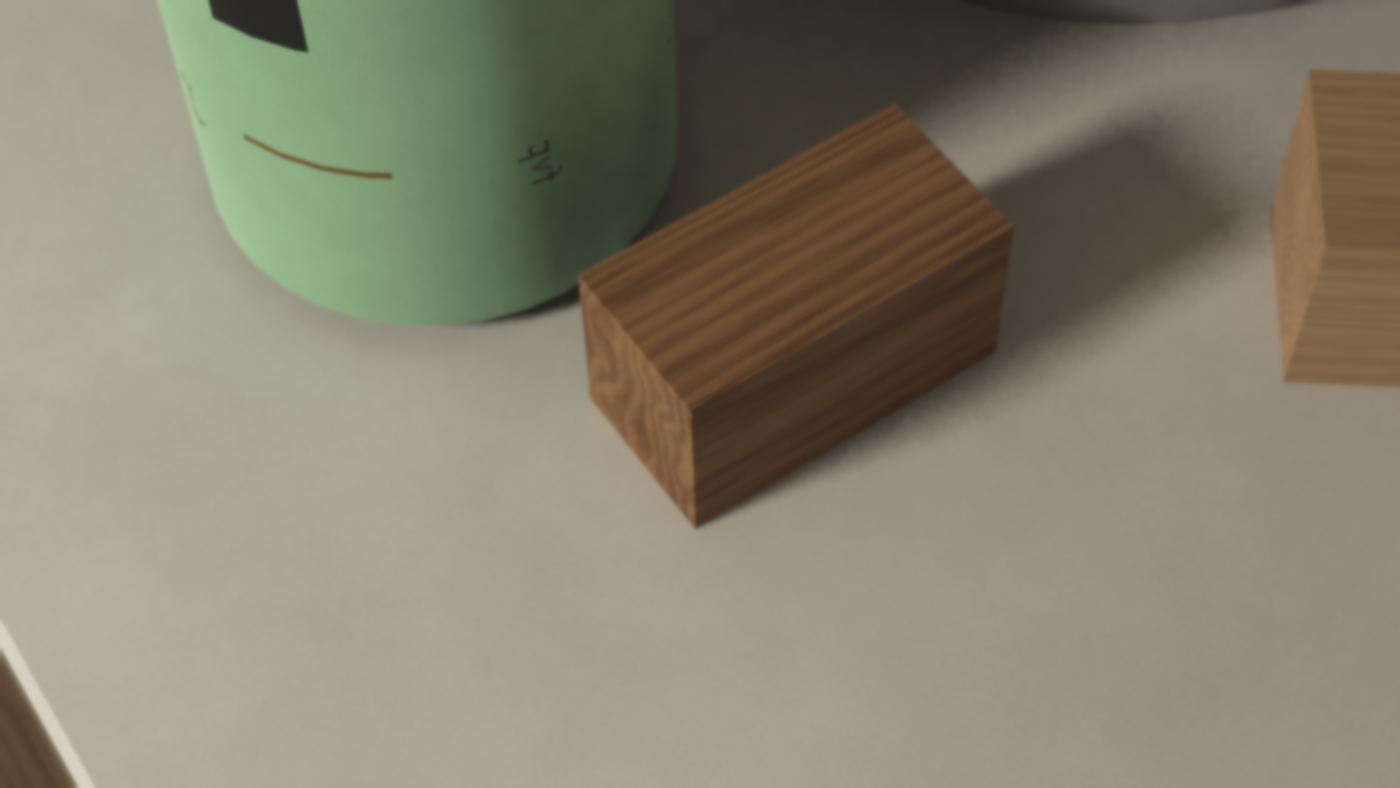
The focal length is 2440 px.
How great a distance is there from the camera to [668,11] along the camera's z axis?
42.2cm

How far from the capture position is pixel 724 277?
0.401m

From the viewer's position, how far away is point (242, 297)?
44.6 cm

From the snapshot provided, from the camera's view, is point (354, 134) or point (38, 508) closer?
point (354, 134)

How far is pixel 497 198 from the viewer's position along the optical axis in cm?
40.9

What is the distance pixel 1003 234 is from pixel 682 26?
0.104 meters

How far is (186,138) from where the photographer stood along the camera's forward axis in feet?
1.534

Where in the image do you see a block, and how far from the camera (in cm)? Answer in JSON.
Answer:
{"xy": [794, 312], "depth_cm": 39.7}

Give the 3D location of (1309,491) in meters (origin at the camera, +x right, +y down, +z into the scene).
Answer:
(0.104, 0.017, 0.418)

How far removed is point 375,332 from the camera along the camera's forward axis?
0.441 metres

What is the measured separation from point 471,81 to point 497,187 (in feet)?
0.089

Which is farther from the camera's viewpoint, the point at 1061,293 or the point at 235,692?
the point at 1061,293

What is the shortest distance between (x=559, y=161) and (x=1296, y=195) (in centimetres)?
12.9

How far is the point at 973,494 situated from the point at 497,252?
0.301 feet

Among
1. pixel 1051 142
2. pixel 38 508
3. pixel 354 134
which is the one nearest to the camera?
pixel 354 134

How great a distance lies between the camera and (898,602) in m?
0.407

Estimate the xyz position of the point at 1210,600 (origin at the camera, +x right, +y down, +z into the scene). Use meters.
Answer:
(0.085, 0.034, 0.407)

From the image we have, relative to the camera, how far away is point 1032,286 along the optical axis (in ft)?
1.457
